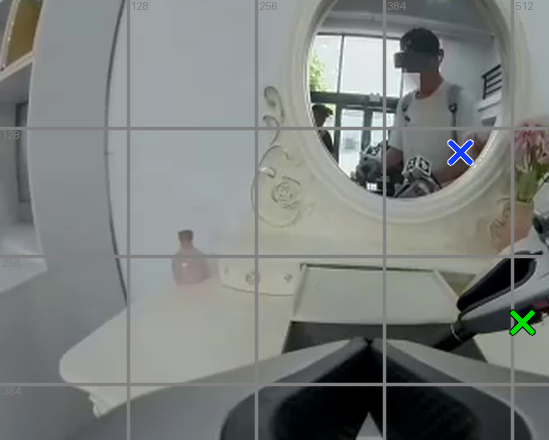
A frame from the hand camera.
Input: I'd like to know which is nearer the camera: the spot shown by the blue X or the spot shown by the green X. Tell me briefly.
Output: Closer: the spot shown by the green X
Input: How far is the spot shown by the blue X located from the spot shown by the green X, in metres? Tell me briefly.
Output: Roughly 0.441 m.
